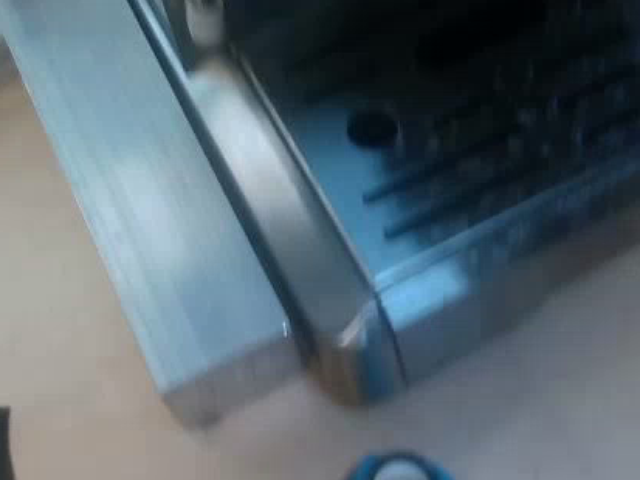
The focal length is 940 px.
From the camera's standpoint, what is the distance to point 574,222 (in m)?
0.324

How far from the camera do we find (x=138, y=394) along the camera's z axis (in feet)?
1.192

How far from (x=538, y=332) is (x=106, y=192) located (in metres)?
0.172

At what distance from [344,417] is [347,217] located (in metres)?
0.081

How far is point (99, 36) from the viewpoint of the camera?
0.367 m

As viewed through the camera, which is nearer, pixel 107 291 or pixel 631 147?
pixel 631 147

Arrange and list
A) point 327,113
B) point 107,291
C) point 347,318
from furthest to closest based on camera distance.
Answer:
point 107,291 > point 327,113 > point 347,318

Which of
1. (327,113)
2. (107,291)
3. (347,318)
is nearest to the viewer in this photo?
(347,318)

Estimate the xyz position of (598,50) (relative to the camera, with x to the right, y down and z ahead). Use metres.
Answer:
(0.102, -0.069, 0.347)

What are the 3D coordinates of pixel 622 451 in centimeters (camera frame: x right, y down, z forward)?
(11.0, 7.7, 34.5)

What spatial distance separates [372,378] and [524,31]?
0.459ft

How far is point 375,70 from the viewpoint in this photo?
0.347m

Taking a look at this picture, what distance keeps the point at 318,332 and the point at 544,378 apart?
0.097 m

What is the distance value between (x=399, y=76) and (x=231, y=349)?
0.385ft

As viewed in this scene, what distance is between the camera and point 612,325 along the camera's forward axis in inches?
14.35

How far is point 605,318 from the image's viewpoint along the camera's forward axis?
36.6cm

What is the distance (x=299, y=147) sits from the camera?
13.28 inches

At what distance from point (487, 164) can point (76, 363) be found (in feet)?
0.578

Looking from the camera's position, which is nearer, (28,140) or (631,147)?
(631,147)

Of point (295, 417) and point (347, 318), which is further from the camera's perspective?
point (295, 417)

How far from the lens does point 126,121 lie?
1.155 ft

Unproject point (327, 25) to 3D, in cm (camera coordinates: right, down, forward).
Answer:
(0.3, -8.1, 35.5)

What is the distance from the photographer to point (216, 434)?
1.166 ft
